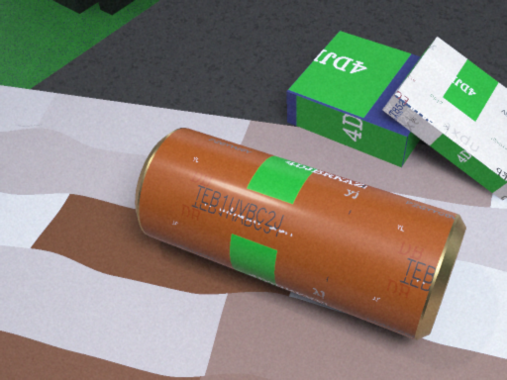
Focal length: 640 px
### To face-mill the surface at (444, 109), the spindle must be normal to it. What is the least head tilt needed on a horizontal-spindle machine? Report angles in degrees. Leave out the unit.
66

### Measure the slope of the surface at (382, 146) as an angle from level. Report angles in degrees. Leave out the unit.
90

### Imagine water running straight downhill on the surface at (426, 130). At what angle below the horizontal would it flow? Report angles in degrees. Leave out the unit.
90

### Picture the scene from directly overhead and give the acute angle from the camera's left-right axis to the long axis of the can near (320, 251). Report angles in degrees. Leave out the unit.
26

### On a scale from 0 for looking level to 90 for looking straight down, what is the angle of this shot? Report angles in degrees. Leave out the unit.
50

